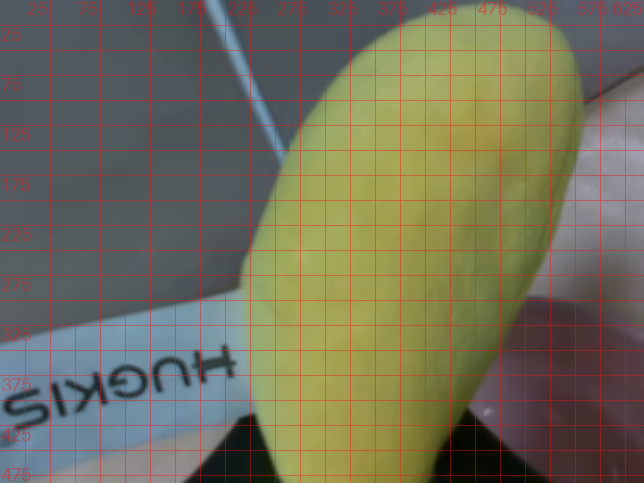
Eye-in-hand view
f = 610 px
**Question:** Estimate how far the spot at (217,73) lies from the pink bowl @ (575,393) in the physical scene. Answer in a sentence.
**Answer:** In the real scene, the pink bowl @ (575,393) and the spot at (217,73) are separated by 19.2 centimetres, point to point.

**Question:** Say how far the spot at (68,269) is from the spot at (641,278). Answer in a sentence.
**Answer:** Going straight from the spot at (68,269) to the spot at (641,278) covers 26.7 centimetres.

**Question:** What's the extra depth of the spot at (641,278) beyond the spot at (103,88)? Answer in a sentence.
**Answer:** The additional distance from the camera to the spot at (641,278), beyond the spot at (103,88), is 5.0 centimetres.

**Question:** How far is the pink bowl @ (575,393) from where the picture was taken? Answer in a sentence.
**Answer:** The pink bowl @ (575,393) appears at a camera distance of 25.3 centimetres.

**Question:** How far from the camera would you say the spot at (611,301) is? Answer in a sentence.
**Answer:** Seen from the camera, the spot at (611,301) lies at a depth of 27.4 centimetres.

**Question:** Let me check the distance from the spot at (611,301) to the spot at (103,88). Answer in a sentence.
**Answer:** A string stretched from the spot at (611,301) to the spot at (103,88) would measure 22.9 centimetres.

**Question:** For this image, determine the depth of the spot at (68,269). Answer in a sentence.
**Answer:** Seen from the camera, the spot at (68,269) lies at a depth of 30.4 centimetres.

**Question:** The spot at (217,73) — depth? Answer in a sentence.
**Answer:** By my estimate, the spot at (217,73) is 23.6 centimetres from the camera.

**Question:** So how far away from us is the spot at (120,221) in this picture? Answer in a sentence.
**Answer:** Along the camera's viewing axis, the spot at (120,221) is 28.5 centimetres out.

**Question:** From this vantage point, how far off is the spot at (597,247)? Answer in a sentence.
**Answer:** The picture puts the spot at (597,247) at a depth of 28.4 centimetres.

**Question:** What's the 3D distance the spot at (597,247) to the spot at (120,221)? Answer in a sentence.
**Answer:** The vector from the spot at (597,247) to the spot at (120,221) has a length of 22.0 centimetres.

